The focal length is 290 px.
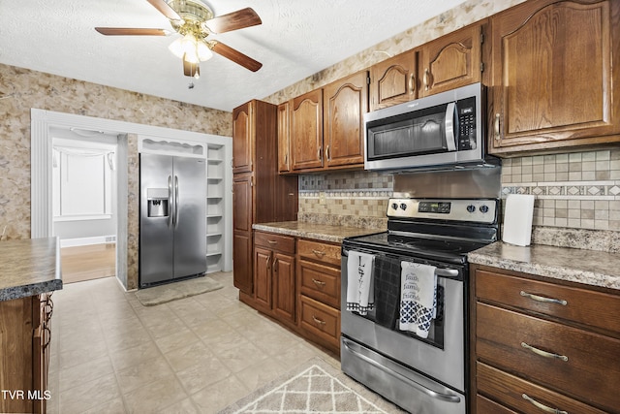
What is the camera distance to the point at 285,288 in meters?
2.61

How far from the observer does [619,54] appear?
1277 millimetres

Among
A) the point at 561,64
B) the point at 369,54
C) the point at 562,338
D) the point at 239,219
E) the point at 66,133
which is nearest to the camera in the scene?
the point at 562,338

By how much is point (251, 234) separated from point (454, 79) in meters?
2.30

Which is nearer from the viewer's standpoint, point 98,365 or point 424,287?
point 424,287

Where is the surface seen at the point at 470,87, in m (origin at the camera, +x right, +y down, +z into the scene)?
(0.93, -0.69, 1.67)

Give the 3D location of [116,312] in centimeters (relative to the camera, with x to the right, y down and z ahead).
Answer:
(-205, 112, 305)

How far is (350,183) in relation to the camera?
113 inches

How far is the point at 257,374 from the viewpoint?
1.98 m

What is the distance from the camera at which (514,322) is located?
4.17 feet

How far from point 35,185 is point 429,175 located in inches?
158

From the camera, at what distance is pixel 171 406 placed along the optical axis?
1.70 metres

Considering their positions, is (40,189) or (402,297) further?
(40,189)

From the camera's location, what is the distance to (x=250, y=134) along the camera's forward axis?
3119mm

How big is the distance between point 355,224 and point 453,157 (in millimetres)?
1202

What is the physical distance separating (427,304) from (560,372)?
54cm

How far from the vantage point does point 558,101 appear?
4.70 feet

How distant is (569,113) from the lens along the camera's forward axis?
141cm

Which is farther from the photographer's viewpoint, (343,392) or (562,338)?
(343,392)

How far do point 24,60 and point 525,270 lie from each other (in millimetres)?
4488

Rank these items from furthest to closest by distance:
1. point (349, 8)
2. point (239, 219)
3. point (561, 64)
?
point (239, 219), point (349, 8), point (561, 64)

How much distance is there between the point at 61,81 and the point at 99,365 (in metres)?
3.09

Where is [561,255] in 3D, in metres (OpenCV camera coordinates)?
(1.22, 0.24, 1.39)
